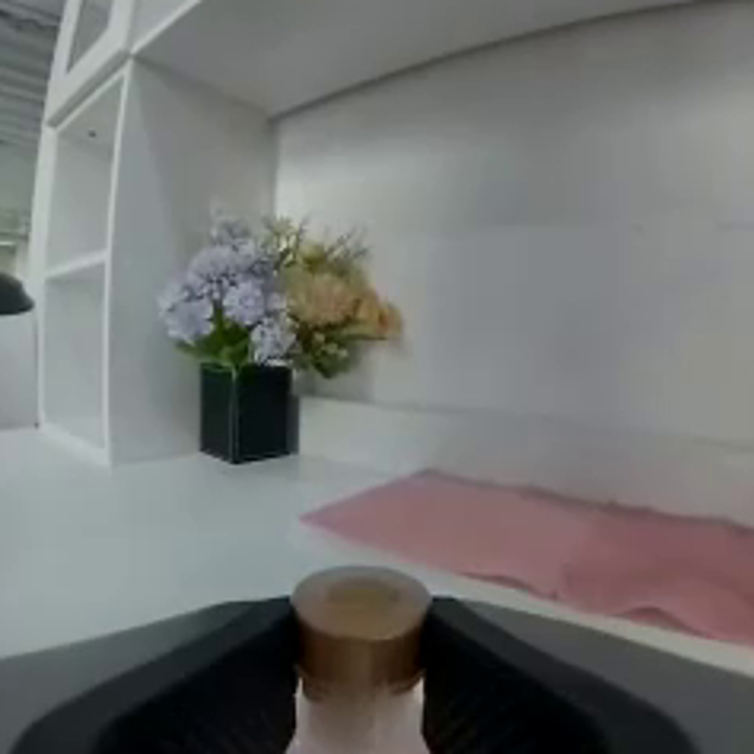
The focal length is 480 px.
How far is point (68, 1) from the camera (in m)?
1.402
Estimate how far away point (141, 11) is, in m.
0.471
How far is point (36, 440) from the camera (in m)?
0.601
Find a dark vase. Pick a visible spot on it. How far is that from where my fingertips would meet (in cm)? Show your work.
Where the fingertips would meet: at (345, 600), depth ≈ 10.7 cm
Dark vase: at (243, 411), depth ≈ 55.1 cm
Forward = object depth - fingertip depth = 55.1 - 10.7 = 44.4 cm
Right of the fingertips ≈ -14.7 cm
Down from the fingertips ≈ -0.9 cm
Total distance = √(forward² + right² + down²) = √(44.4² + (-14.7)² + (-0.9)²) = 46.8 cm
